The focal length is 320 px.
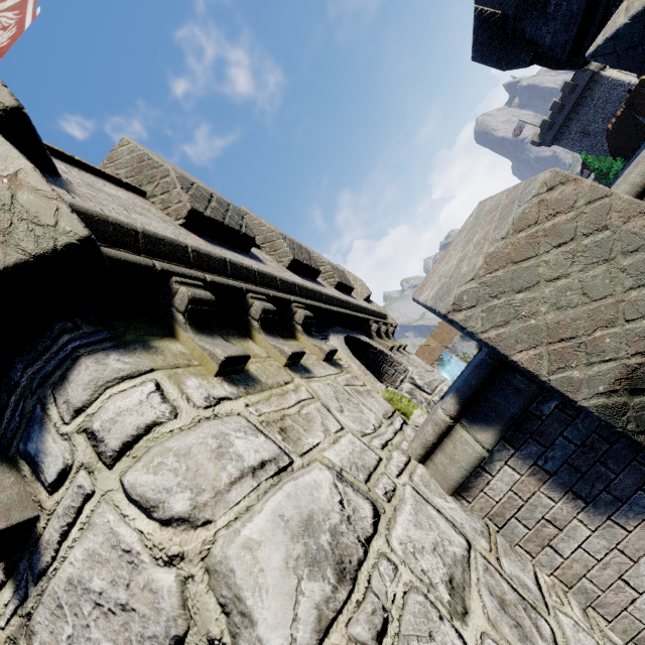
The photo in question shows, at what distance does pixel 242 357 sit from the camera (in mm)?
2523

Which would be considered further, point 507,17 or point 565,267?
point 507,17

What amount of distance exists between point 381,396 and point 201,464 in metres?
3.04

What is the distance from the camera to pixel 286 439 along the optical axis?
2223 mm

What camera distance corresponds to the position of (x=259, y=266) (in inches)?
187

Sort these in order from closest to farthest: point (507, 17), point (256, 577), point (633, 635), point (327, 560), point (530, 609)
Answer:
point (256, 577)
point (327, 560)
point (530, 609)
point (633, 635)
point (507, 17)

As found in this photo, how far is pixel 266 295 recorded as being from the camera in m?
3.87

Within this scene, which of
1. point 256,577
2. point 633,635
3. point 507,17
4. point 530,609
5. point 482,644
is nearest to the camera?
point 256,577

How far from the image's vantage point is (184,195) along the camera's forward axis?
13.0ft

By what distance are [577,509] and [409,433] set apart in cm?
156

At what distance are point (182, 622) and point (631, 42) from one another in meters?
5.39

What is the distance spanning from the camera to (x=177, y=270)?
2682 millimetres

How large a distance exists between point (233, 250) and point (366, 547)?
3961 millimetres

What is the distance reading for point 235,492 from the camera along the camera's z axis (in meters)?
1.65

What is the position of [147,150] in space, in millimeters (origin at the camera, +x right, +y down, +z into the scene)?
(-2330, -2289, 4297)

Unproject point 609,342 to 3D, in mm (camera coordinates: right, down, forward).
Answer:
(1950, 134, 2193)

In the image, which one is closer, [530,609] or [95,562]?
[95,562]

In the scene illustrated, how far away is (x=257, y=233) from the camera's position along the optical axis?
659cm

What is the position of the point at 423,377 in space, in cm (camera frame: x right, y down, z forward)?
(225, 122, 716)

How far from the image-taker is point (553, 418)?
272 centimetres

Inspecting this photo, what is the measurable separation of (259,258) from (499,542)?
4.75 m

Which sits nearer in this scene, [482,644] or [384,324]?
[482,644]

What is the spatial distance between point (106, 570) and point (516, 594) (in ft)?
8.41
